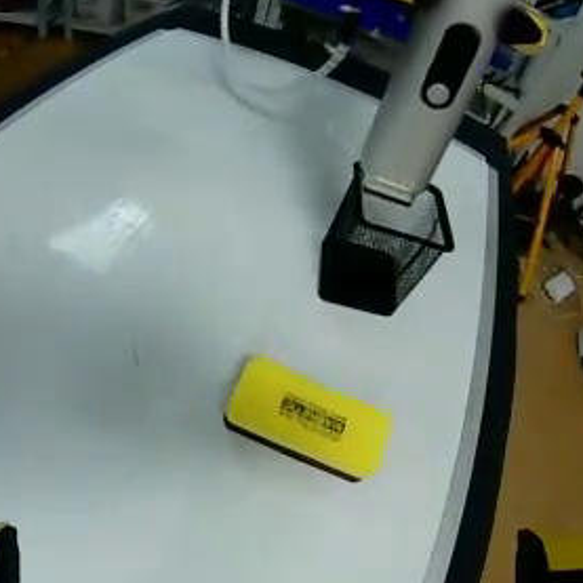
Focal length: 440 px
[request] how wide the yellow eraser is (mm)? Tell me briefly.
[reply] Something like 51 mm.
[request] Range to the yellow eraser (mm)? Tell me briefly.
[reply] The camera is 291 mm from the yellow eraser.
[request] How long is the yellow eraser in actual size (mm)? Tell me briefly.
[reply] My estimate is 109 mm.
